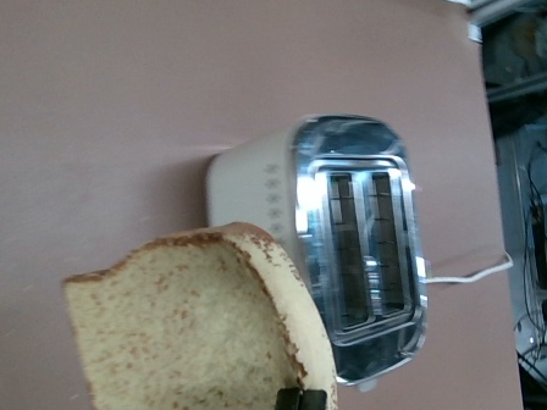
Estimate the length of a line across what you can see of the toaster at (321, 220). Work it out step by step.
Actual span ≈ 23.9 cm
Edges: (285, 130), (383, 373)
Span in pixels = sqrt((383 - 285)^2 + (373 - 130)^2) = 262 px
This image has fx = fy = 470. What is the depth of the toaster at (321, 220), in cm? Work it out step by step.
Distance = focal length * actual span / span in pixels = 470 * 23.9 / 262 = 42.9 cm
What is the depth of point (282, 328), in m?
0.158
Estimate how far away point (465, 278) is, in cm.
84.2
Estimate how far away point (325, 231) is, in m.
0.407
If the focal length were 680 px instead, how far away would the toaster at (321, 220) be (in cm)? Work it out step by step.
Distance = focal length * actual span / span in pixels = 680 * 23.9 / 262 = 62.0 cm
